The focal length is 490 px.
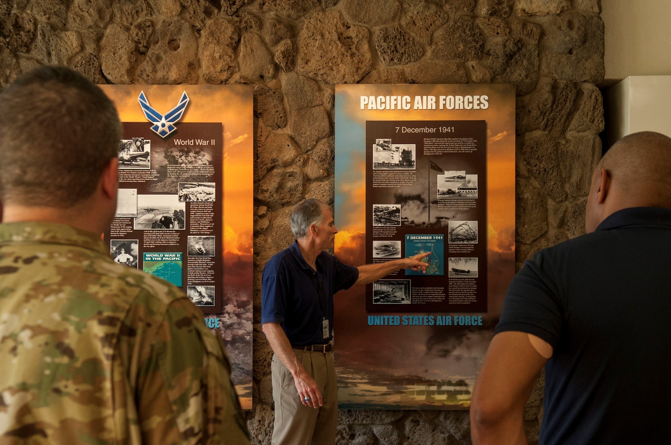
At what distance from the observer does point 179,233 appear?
11.2ft

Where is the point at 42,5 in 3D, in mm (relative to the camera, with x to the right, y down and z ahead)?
(-2125, -1575, 3541)

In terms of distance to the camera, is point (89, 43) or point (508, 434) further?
point (89, 43)

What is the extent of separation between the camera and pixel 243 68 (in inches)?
137

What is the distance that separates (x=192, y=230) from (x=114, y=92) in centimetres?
113

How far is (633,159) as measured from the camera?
4.40ft

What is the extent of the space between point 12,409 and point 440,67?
3.27 metres

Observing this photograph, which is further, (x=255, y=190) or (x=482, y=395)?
(x=255, y=190)

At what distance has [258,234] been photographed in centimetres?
347

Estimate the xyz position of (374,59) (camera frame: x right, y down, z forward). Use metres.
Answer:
(0.28, -1.17, 3.49)

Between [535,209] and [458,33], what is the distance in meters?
1.36

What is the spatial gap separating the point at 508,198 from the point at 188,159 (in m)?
2.25

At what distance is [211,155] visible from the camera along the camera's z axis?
3.43 metres

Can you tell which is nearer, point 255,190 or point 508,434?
point 508,434

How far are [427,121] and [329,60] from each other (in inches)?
32.3

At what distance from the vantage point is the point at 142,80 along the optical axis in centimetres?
351

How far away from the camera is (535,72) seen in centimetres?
345

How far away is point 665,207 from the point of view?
130 centimetres

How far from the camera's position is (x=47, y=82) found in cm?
88

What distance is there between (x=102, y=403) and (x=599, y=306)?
107 cm

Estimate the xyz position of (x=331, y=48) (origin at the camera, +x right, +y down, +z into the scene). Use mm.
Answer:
(-27, -1231, 3455)
